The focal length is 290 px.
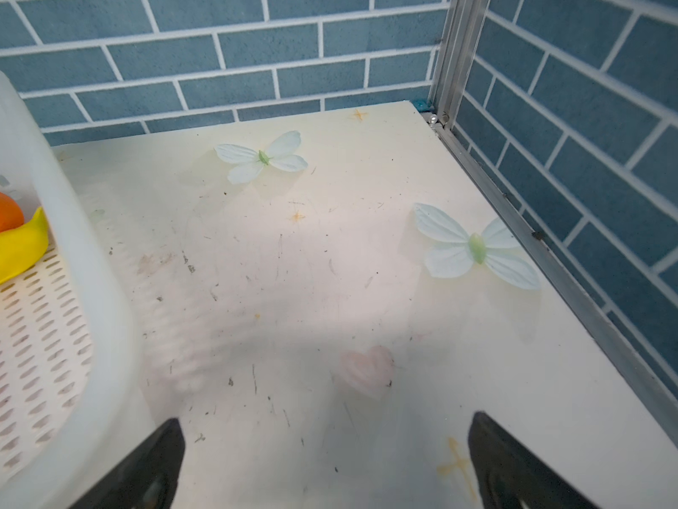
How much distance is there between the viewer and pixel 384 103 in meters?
0.410

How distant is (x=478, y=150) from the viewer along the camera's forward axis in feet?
1.359

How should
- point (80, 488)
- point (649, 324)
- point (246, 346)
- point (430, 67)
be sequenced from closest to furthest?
point (80, 488), point (246, 346), point (649, 324), point (430, 67)

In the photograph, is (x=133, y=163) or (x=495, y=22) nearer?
(x=133, y=163)

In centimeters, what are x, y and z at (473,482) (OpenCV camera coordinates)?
(7.0, 11.2, 15.0)

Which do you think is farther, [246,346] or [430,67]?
[430,67]

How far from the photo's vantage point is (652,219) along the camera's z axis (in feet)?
0.749

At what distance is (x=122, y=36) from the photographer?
1.038 ft

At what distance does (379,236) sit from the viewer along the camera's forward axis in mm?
257

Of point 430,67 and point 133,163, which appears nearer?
point 133,163

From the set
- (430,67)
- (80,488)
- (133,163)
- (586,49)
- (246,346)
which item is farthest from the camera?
(430,67)

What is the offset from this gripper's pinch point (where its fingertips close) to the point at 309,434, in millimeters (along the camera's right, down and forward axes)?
(-10, 43, 68)

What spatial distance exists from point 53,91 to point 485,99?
0.536m

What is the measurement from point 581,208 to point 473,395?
21.3cm

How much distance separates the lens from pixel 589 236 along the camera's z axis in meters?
0.277

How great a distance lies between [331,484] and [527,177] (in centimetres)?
34.5

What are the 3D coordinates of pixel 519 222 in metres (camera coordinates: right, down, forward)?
(0.206, -0.034, 0.345)

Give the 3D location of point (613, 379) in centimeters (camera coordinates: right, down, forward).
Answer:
(17.2, 7.4, 18.9)

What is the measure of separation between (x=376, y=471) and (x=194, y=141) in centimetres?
37.0

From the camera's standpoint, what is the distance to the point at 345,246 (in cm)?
24.9

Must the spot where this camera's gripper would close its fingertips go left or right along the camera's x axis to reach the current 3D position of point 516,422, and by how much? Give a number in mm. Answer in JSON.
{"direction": "right", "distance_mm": 109}

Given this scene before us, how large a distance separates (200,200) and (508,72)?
1.191 feet

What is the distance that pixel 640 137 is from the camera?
0.756ft

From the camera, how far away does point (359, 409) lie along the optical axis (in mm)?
169

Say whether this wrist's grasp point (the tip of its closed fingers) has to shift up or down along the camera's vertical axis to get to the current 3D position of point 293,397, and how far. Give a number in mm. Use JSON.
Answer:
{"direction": "down", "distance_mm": 29}

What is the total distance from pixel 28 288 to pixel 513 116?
1.649 feet

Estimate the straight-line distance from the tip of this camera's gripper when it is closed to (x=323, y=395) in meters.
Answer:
0.086
